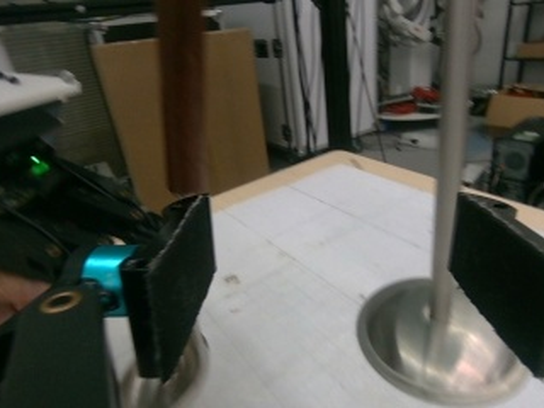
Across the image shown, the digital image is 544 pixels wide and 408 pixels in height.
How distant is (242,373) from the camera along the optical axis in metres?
0.33

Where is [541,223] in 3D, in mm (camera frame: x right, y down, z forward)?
(352, 26, 458)

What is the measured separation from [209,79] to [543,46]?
2620 mm

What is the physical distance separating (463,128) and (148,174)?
6.502 ft

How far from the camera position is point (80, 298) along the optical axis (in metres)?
0.06

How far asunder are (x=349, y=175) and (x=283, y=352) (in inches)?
15.94

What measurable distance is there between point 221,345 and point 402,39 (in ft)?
9.75

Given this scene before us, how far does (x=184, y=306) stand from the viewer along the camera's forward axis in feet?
0.27

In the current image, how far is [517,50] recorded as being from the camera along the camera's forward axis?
9.407 ft

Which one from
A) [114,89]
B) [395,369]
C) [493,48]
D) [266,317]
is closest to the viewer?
[395,369]

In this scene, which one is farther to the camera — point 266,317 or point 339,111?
point 339,111

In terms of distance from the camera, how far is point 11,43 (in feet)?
7.06

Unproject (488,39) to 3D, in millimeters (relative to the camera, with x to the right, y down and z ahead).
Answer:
(1882, -1425, 3073)

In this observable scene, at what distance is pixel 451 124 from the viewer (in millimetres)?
235

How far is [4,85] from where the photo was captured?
0.590 ft

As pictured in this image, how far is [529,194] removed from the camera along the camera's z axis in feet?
5.16

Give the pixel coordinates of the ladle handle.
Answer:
[182, 94]

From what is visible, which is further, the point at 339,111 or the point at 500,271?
the point at 339,111
